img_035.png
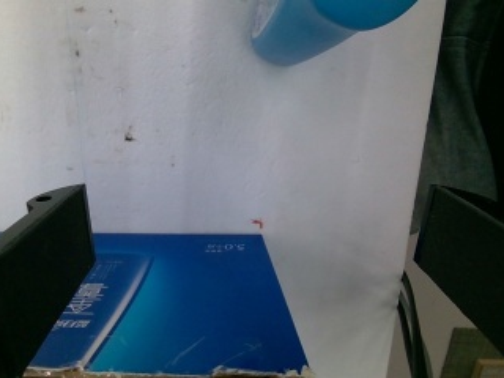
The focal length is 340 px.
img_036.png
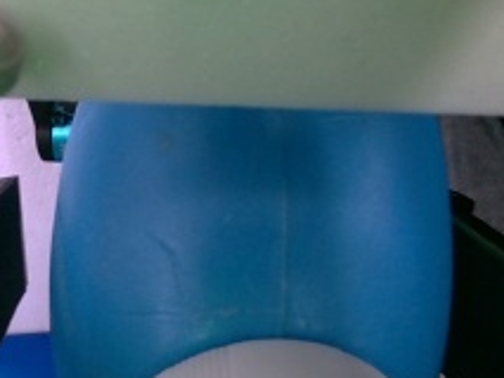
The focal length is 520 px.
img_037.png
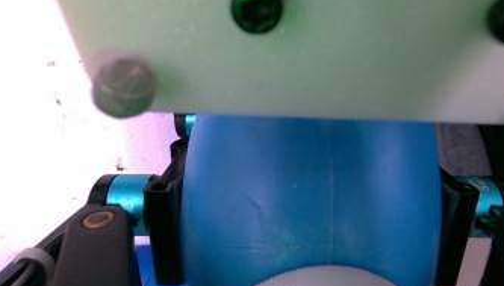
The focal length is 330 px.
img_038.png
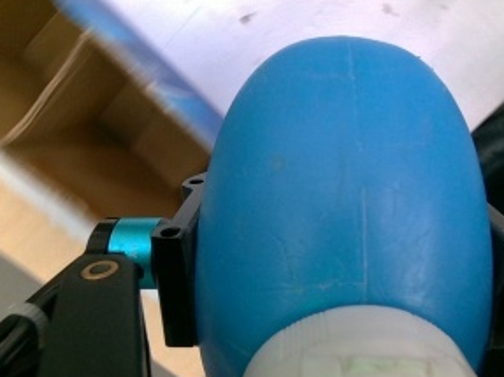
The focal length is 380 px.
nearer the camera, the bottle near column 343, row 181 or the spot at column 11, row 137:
the bottle near column 343, row 181
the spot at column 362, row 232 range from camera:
0.066 metres
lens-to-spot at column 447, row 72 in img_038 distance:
0.390 metres
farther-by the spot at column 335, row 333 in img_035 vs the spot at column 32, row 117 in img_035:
0.091 metres
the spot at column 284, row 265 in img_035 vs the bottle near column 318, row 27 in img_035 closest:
the bottle near column 318, row 27 in img_035
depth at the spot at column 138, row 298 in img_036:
0.064 metres
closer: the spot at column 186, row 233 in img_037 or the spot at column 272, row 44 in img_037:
the spot at column 272, row 44 in img_037
